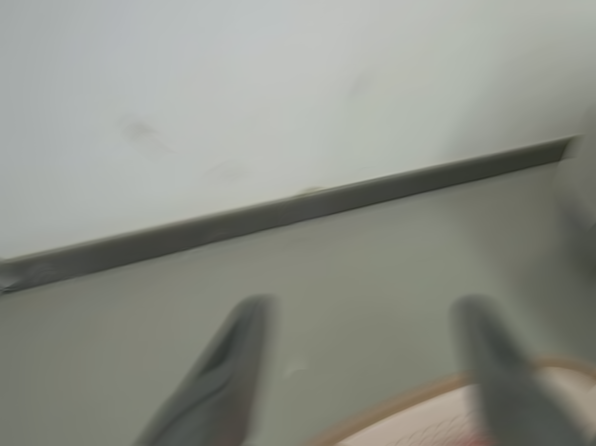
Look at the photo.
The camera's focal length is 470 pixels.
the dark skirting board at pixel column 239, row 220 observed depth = 25.4 inches.
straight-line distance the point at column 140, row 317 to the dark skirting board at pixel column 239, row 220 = 6.8 inches.
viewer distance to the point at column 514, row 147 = 28.9 inches.
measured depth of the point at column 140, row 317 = 22.3 inches.
